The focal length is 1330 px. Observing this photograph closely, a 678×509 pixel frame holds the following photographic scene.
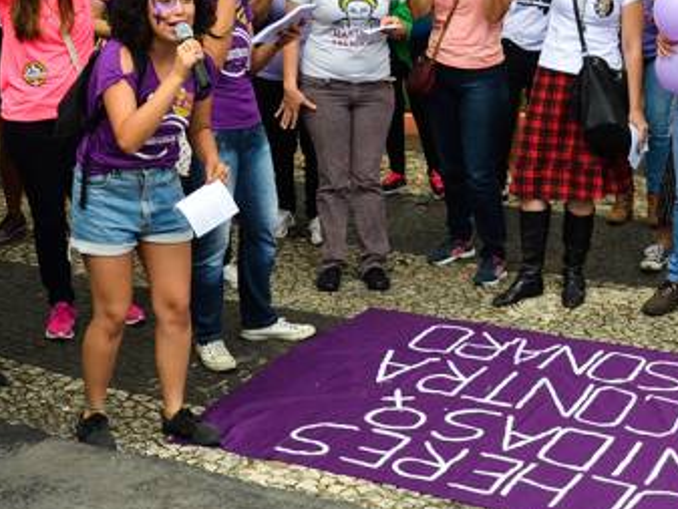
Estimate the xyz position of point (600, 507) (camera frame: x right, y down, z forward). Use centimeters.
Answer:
(86, 84, 433)

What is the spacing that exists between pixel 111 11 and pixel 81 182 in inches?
23.2

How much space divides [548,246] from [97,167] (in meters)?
3.23

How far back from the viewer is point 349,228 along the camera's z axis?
7.43m

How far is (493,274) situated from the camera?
663 cm

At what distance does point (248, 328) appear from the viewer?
608 cm

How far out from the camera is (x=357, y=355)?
5.80 metres

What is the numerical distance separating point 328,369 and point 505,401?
32.2 inches

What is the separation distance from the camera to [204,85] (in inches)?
193

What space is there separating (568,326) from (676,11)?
1.50 m

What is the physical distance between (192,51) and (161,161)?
45 centimetres

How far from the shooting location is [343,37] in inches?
250

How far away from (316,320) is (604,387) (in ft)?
5.02

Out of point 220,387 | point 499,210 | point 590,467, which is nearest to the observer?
point 590,467

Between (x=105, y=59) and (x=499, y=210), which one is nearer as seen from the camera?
(x=105, y=59)

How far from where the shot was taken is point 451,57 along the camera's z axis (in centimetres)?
652

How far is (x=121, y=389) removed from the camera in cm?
560

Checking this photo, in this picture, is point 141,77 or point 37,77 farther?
point 37,77

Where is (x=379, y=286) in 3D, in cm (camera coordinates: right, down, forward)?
(20, 16, 664)

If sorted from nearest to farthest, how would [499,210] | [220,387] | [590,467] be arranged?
[590,467]
[220,387]
[499,210]

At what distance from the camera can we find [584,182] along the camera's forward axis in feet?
20.5

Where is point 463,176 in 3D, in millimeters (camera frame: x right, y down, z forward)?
(654, -410, 6949)

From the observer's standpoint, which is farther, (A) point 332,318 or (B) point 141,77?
(A) point 332,318
